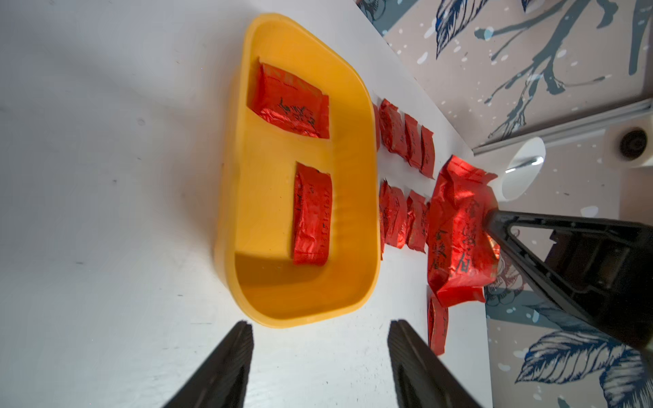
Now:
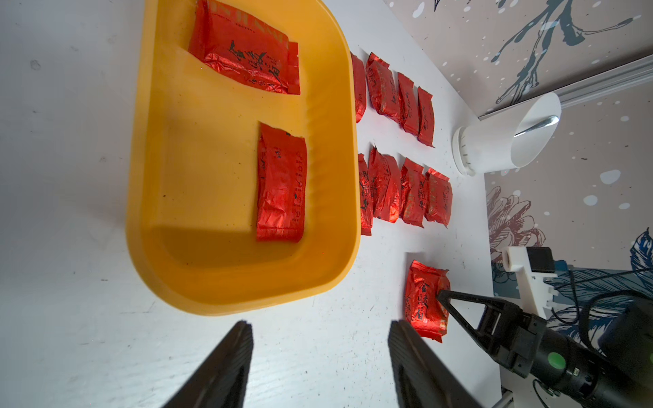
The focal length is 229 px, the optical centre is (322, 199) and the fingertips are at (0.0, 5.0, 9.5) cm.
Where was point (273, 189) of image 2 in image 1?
[307, 219]
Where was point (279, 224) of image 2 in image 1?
[310, 249]
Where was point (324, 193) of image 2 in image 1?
[346, 223]
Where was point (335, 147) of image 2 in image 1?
[357, 183]
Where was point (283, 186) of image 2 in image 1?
[315, 217]
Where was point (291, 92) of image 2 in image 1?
[322, 136]
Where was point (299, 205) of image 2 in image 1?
[326, 233]
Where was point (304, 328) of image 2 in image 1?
[326, 343]
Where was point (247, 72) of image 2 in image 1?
[291, 123]
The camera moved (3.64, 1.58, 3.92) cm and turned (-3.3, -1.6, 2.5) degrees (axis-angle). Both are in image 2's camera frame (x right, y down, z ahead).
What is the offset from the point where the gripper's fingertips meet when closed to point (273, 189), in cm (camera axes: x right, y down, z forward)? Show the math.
Same point in image 1: (307, 219)
Lens distortion: small
Without the rotation = (307, 219) rotated by (3.3, 1.6, -2.5) degrees = (314, 206)
Shift in x = 314 - 273 = 41 px
Pixels from centre = 314 - 322 = -8 px
Depth = (focal length * move right - pixels from centre * move ahead) / shift = (229 * 3.64 - (-8) * 3.92) / 41 = (833.56 - (-31.36)) / 41 = 864.92 / 41 = 21.1 cm
Right of the camera = (x - centre x) * depth / focal length = (273 - 322) * 21.1 / 229 = -4.5 cm
Down from the camera = (y - centre y) * depth / focal length = (189 - 199) * 21.1 / 229 = -0.9 cm
From the fingertips = (right, down, depth) - fingertips = (-4.5, -0.9, 21.1) - (0.0, 5.0, 9.5) = (-4.5, -5.9, 11.6) cm
Would closing now pinch that exact spot? no
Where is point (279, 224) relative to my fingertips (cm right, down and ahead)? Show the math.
Same point in image 1: (310, 249)
Lens distortion: small
Without the rotation = (310, 249) rotated by (3.3, 1.6, -2.5) degrees = (318, 236)
Shift in x = 318 - 279 = 39 px
Pixels from centre = 318 - 322 = -4 px
Depth = (focal length * move right - pixels from centre * move ahead) / shift = (229 * 3.64 - (-4) * 3.92) / 39 = (833.56 - (-15.68)) / 39 = 849.24 / 39 = 21.8 cm
Right of the camera ~ -4.1 cm
Down from the camera ~ 2.2 cm
From the fingertips = (right, down, depth) - fingertips = (-4.1, 2.2, 21.8) - (0.0, 5.0, 9.5) = (-4.1, -2.8, 12.3) cm
Would closing now pinch that exact spot? no
